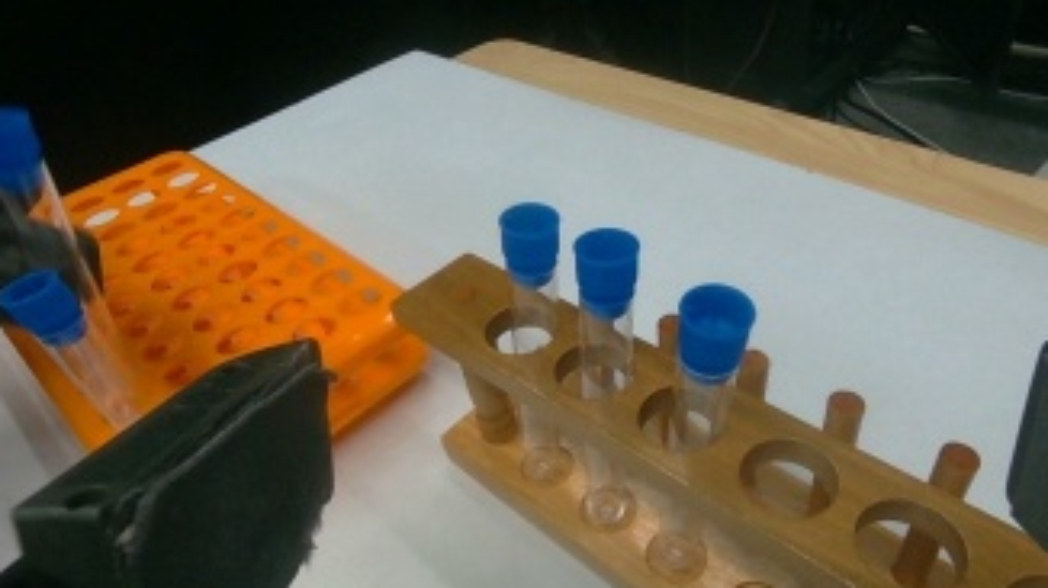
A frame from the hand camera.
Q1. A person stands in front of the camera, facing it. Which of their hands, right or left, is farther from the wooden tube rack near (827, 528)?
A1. right

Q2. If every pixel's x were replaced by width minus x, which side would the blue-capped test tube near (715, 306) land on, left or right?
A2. left

